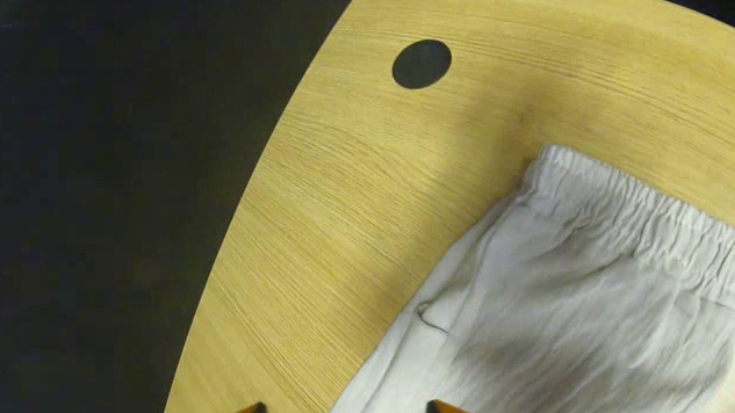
**Question:** The wooden table at x=360, y=174 from the spot at x=355, y=109, distance?
**Answer:** 7.5 cm

**Question:** From the camera's point of view, which is nearer: the spot at x=256, y=259 or the spot at x=345, y=252?
**Answer:** The spot at x=345, y=252

**Question:** Could you check if the wooden table at x=360, y=174 is closer to the camera than 20 cm? (yes/no)
**Answer:** No

**Question:** How far from the camera would you say the spot at x=221, y=93 is?
**Answer:** 33.0 cm

**Question:** Need the closer of the spot at x=206, y=279 and the spot at x=355, y=109 to the camera.
**Answer:** The spot at x=355, y=109

